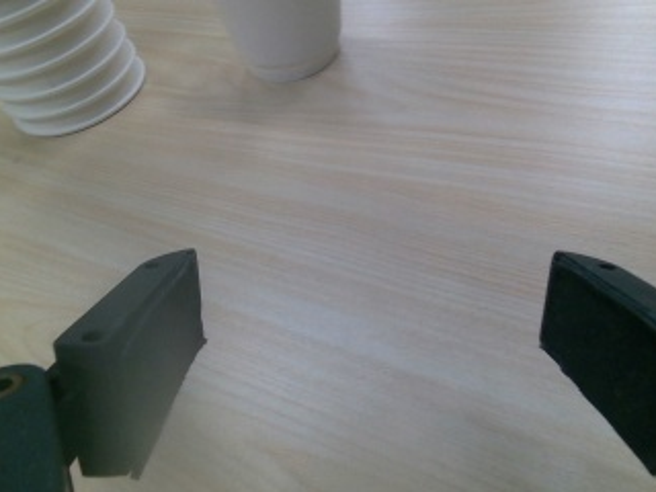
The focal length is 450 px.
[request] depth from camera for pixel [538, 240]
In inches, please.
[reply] 6.6
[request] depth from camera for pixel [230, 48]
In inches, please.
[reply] 11.5
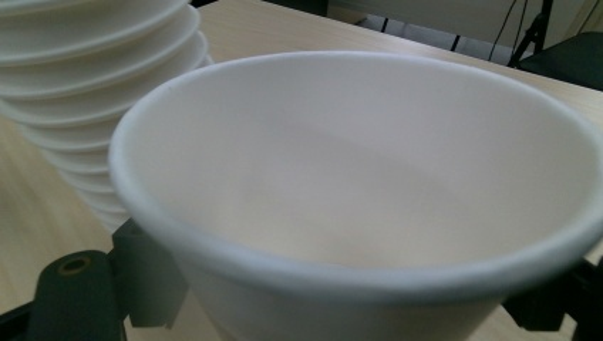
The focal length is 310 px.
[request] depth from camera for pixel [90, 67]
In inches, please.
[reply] 4.0
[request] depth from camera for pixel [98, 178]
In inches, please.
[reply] 5.2
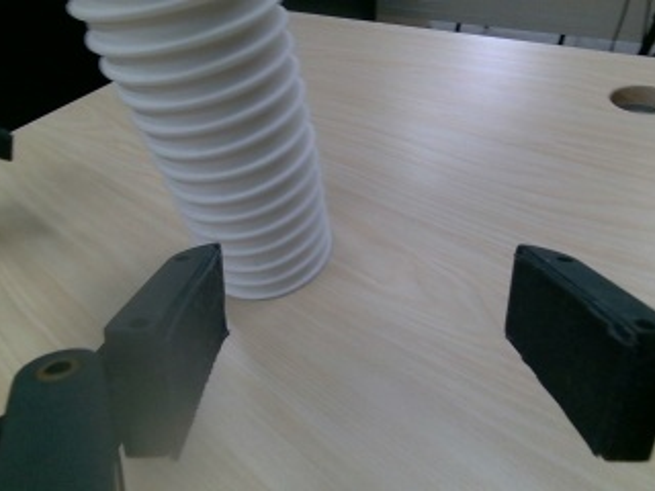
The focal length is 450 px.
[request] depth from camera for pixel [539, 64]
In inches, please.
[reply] 17.2
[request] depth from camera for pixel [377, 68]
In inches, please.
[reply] 18.9
